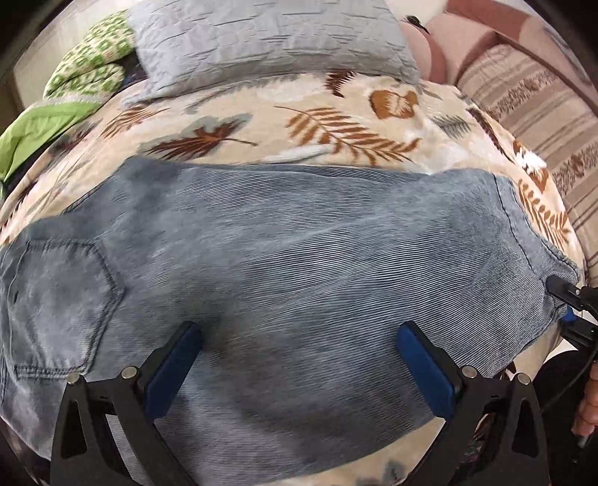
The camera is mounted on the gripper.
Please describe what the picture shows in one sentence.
A gray-blue denim garment lies on a bed with leaf-patterned bedding, with a gray pillow behind it and black gripper jaws with blue pads in front.
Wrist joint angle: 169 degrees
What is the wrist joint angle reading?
169 degrees
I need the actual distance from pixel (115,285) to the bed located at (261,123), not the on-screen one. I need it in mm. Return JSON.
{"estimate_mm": 228}
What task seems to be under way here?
Someone seems to be handling or folding a piece of denim clothing with grippers.
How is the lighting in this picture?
Fairly bright and even
